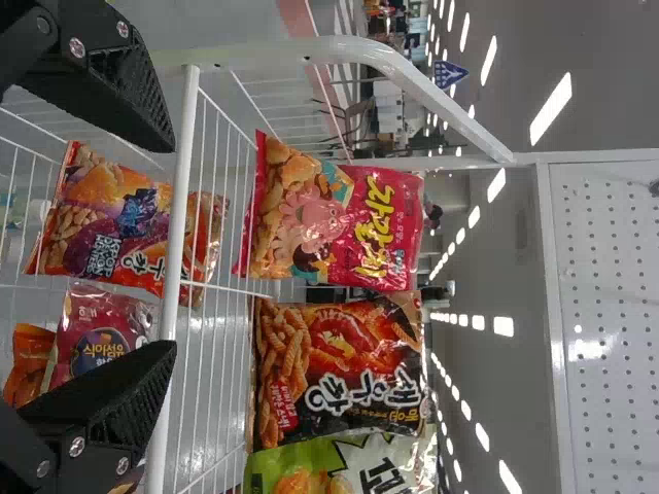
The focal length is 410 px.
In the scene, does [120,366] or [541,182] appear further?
[541,182]

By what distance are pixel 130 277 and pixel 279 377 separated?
0.787 ft

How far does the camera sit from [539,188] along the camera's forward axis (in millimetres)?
516

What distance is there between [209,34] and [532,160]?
217.9cm

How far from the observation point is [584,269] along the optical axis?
0.488 m

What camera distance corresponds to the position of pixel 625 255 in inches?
19.00

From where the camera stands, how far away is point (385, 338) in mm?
463

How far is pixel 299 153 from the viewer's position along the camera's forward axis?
482 mm

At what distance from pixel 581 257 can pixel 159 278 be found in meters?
0.533

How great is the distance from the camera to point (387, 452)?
46.0cm

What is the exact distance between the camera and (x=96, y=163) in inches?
20.29

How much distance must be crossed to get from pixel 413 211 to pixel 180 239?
12.58 inches

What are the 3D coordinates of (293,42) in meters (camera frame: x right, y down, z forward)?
(-0.032, -0.160, 0.318)

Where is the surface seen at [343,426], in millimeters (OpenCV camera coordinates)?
(10, 200, 443)

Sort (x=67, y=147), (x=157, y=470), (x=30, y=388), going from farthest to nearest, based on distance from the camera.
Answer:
(x=67, y=147) > (x=30, y=388) > (x=157, y=470)

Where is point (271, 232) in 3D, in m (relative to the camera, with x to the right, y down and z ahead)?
(-0.070, -0.014, 0.456)

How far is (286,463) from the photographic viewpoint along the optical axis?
0.446m

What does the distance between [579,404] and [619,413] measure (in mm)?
42

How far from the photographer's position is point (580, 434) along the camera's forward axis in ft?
1.501

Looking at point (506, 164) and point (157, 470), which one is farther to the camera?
point (506, 164)

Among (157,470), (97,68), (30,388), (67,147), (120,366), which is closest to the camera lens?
(97,68)

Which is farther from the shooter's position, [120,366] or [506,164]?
[506,164]

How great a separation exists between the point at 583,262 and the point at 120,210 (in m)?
0.581
